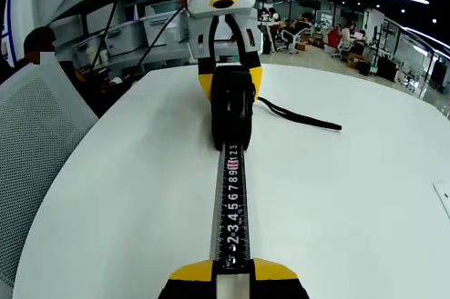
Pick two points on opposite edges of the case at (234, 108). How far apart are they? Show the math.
True size ≈ 4.4 cm
Opposite edges: (211, 108), (251, 108)
Size in the image = 251 - 211 = 40 px
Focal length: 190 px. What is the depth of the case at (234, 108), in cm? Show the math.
Depth = focal length × true size / size in the image = 190 × 4.4 / 40 = 20.9 cm
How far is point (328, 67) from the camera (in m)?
3.048
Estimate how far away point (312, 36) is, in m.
4.080
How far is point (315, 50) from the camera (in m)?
4.084
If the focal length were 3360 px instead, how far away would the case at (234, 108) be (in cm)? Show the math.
Depth = focal length × true size / size in the image = 3360 × 4.4 / 40 = 369.6 cm
